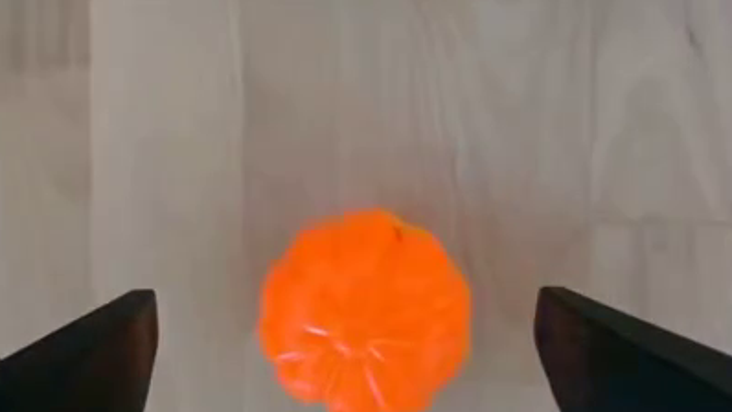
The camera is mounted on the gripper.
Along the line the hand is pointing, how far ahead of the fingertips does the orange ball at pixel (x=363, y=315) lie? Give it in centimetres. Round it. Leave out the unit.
2
